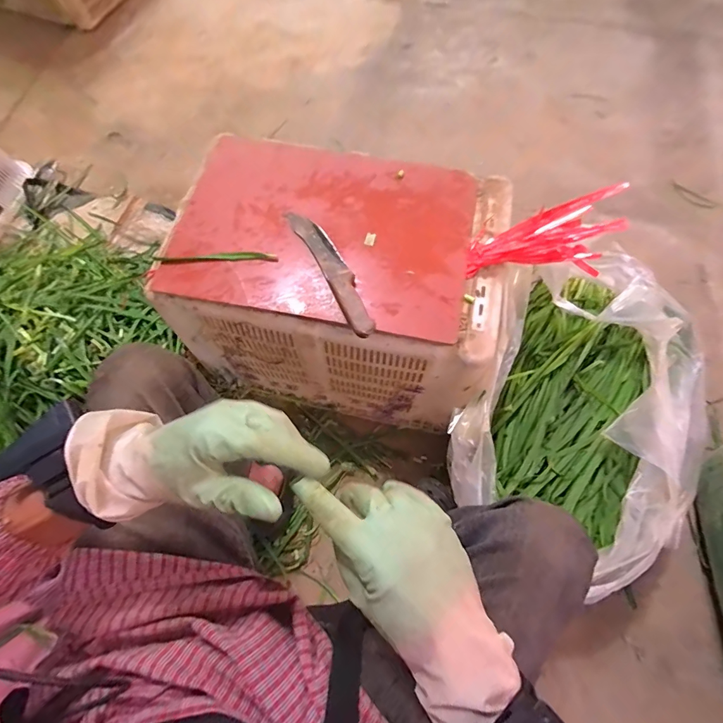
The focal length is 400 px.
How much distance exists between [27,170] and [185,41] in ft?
2.362

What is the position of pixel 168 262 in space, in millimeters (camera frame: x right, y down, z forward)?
(-325, -167, 669)

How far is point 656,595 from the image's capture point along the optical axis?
79.3cm

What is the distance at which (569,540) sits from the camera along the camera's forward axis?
1.287ft

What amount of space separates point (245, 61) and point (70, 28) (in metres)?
0.838

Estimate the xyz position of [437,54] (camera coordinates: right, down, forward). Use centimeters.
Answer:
(27.3, -109.6, 141.8)

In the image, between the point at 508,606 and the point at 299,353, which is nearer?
the point at 508,606

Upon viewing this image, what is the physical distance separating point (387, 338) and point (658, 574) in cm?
76.7

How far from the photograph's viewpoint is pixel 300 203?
707 millimetres

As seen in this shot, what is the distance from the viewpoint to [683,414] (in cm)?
65.6

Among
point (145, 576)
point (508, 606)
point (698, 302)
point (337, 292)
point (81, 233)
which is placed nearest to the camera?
point (508, 606)

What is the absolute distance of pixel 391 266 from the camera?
65.7cm

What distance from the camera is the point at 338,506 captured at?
28.5 centimetres

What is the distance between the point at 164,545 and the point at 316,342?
351mm

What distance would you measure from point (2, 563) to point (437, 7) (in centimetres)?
203.8

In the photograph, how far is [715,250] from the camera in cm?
112.2

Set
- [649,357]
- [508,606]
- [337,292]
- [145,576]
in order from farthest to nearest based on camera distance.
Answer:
1. [649,357]
2. [337,292]
3. [145,576]
4. [508,606]

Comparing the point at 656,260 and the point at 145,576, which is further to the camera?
the point at 656,260

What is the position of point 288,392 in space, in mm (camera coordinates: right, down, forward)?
(-176, 75, 955)

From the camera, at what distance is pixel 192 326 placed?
0.730 meters

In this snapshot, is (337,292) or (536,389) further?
(536,389)

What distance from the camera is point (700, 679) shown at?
0.718 m

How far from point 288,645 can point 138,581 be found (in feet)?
0.563
